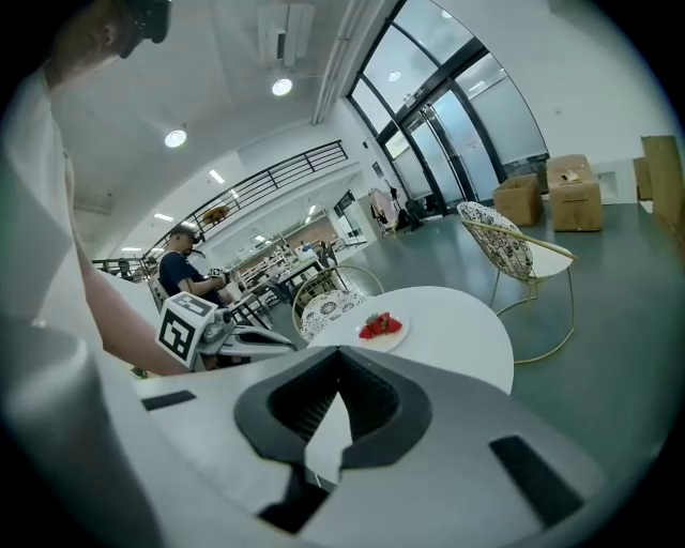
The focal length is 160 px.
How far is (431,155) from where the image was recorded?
287.2 cm

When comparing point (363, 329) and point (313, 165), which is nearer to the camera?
point (363, 329)

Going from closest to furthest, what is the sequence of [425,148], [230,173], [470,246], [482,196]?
[470,246], [482,196], [425,148], [230,173]

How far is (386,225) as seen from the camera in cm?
457.2

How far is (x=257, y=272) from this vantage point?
14.643ft

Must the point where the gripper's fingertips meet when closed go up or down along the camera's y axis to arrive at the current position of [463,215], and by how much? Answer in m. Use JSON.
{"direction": "up", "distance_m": 0.274}

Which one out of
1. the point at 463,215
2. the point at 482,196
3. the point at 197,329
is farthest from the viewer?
the point at 482,196

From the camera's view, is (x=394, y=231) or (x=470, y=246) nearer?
(x=470, y=246)

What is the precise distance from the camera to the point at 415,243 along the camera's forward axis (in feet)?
10.142

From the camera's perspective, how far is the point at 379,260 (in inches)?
131.98

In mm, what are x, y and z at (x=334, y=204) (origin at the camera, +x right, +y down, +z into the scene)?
(-248, -2391, 5825)

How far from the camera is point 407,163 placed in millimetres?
3576

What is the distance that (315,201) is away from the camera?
17.191ft

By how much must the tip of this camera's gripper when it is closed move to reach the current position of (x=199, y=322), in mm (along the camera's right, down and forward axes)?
(-161, 11, 44)

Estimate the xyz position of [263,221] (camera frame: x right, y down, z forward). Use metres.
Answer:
(-2.373, -1.464, 4.589)

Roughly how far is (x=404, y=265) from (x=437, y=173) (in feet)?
8.065

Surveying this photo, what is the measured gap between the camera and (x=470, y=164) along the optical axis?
227.6cm

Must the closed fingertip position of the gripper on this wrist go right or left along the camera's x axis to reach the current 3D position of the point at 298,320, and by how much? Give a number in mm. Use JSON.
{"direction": "left", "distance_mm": 244}

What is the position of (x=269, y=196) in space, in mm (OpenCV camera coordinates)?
(-2071, -2083, 4213)

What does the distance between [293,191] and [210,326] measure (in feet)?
16.514

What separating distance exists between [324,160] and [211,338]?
18.601 feet

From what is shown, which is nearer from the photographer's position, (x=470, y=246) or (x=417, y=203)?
(x=470, y=246)

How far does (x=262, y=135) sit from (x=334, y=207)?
3418mm

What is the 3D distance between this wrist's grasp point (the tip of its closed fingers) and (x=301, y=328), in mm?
818

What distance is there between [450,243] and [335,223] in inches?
165.04

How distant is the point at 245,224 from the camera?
4.187m

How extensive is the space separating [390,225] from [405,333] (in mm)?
4599
